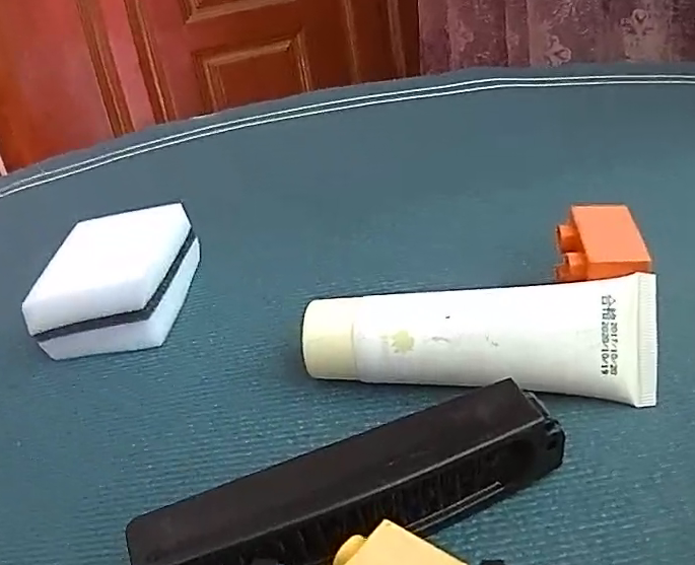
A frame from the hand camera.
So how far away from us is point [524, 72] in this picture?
43.2 cm
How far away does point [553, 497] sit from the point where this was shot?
13.9 cm
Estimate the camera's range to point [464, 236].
24.3 cm
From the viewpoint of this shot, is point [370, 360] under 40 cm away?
Yes
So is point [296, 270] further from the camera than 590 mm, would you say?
No
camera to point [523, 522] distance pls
13.4 cm
